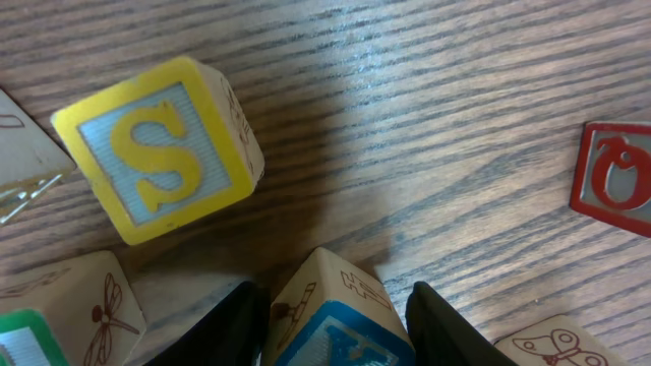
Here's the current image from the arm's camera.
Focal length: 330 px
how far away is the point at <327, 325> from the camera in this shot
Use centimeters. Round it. 7 centimeters
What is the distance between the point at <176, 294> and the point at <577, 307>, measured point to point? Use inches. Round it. 6 inches
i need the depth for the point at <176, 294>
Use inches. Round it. 4 inches
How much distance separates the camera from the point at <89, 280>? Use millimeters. 87 millimeters
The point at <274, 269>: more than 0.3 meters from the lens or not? no
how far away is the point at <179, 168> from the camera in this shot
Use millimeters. 66 millimeters
